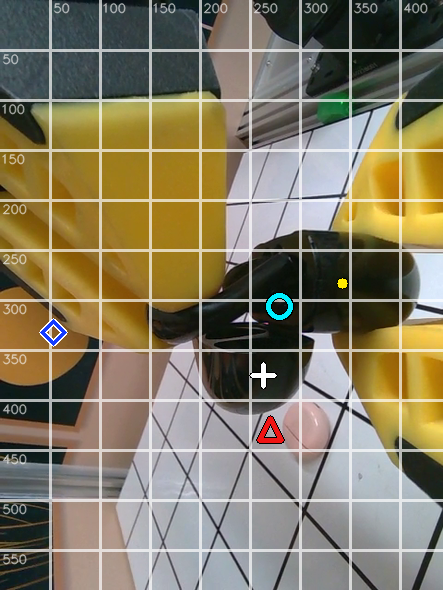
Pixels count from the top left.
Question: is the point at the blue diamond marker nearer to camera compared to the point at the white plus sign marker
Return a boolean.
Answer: false

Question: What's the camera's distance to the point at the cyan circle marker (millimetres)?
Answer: ~73 mm

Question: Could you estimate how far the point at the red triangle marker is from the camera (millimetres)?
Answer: ~387 mm

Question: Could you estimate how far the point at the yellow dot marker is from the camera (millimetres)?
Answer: ~63 mm

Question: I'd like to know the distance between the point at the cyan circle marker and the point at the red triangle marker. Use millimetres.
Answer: ~346 mm

